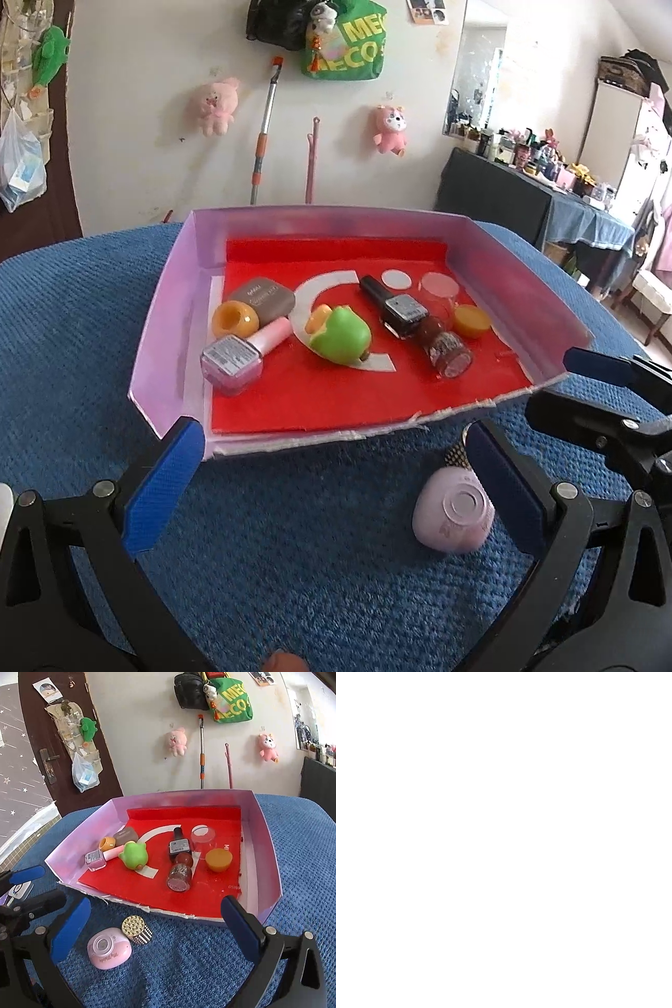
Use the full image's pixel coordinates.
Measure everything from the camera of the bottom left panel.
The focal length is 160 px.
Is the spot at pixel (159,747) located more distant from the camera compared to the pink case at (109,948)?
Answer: Yes.
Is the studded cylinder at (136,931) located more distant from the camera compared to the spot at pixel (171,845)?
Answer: No.
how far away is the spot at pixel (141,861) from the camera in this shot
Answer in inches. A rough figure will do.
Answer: The spot at pixel (141,861) lies at roughly 9 in from the camera.
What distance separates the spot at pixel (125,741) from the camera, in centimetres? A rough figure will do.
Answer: The spot at pixel (125,741) appears at a camera distance of 123 cm.
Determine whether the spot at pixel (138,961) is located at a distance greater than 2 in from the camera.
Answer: Yes.
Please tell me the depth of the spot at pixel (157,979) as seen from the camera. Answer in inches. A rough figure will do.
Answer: The z-distance from the camera to the spot at pixel (157,979) is 4 in.
